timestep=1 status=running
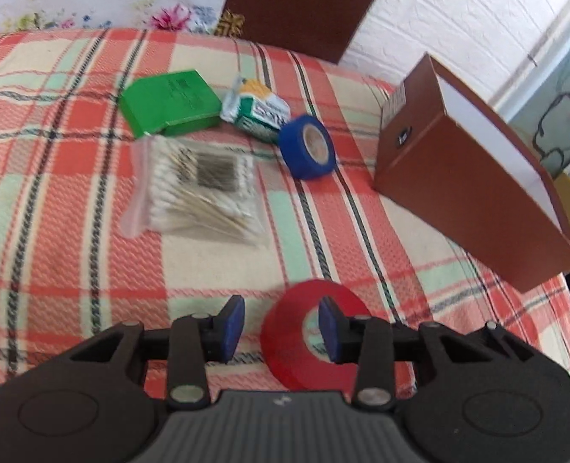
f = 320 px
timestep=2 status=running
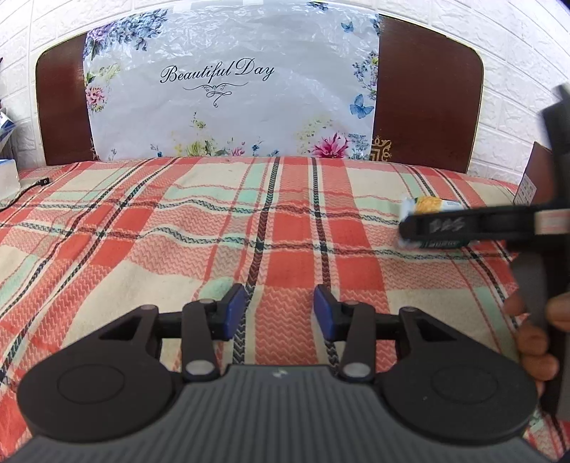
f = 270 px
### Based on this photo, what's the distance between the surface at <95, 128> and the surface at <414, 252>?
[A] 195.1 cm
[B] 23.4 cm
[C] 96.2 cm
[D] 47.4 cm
D

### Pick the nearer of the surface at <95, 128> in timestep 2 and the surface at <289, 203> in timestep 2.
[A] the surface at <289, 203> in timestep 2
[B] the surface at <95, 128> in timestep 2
A

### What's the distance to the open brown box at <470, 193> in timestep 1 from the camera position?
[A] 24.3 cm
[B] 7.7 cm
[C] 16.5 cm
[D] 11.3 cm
A

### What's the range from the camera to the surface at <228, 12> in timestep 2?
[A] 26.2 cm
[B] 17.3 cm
A

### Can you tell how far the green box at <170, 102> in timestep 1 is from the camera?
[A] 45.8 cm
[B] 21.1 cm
B

